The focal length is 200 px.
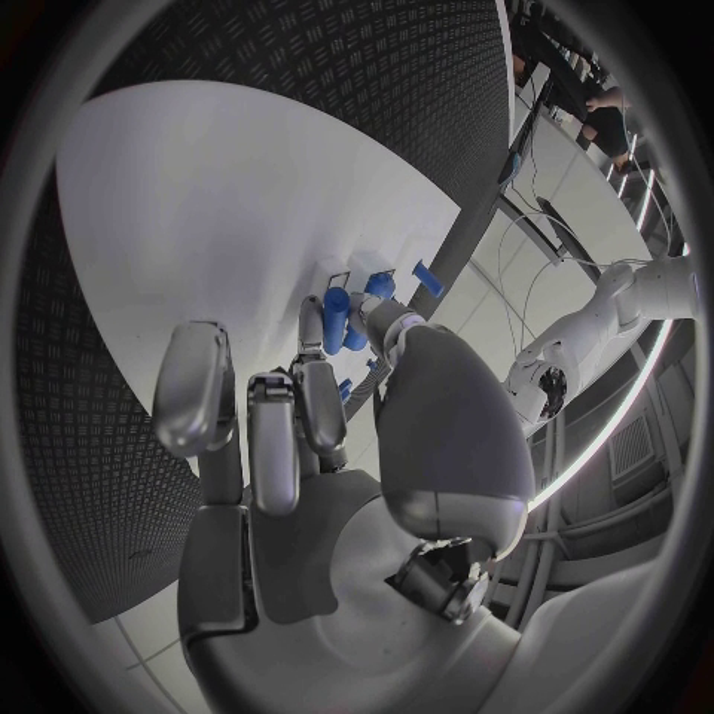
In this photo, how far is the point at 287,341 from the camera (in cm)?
14.1

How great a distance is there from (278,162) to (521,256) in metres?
1.645

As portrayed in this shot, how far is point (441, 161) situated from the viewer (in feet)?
0.472

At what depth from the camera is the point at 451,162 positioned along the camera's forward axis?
0.158 metres

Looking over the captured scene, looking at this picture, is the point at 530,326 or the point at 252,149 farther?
the point at 530,326

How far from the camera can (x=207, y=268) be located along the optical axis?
0.066 metres

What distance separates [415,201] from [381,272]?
0.066 meters

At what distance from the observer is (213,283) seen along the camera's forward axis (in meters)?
0.071

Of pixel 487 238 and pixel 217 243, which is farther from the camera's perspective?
pixel 487 238

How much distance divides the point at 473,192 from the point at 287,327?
0.381m

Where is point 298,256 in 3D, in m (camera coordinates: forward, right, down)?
(0.101, -0.030, -0.042)

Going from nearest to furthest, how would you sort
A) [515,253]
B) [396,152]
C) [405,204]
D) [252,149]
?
1. [252,149]
2. [396,152]
3. [405,204]
4. [515,253]

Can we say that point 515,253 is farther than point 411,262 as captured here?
Yes

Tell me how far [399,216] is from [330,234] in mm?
74

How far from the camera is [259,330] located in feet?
0.368

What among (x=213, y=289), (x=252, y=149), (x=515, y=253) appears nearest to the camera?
(x=252, y=149)

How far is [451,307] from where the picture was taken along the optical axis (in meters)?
1.550

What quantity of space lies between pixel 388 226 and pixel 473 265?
5.071ft

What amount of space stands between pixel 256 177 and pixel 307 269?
0.056m

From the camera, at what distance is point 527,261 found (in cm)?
103.6

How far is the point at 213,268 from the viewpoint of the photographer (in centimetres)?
6.8

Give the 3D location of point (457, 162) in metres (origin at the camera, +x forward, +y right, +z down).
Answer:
(0.167, 0.116, -0.172)

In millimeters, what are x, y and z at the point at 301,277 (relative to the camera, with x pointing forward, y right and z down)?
(113, -31, -37)
